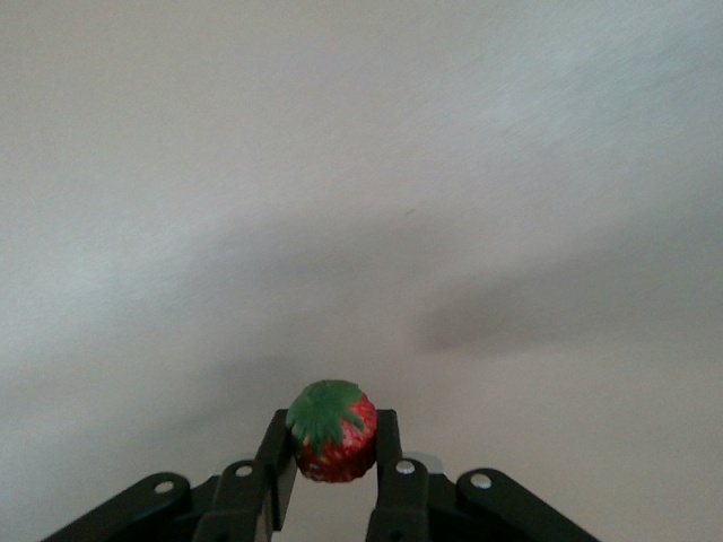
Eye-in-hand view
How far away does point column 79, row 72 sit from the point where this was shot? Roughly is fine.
0.22 meters

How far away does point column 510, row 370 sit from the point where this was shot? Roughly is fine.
0.23 meters

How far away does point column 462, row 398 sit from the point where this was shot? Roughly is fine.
0.23 meters

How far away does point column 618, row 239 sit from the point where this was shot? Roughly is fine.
0.20 meters

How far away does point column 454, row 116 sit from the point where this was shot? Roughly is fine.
0.20 meters

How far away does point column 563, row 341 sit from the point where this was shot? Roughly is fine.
0.22 meters

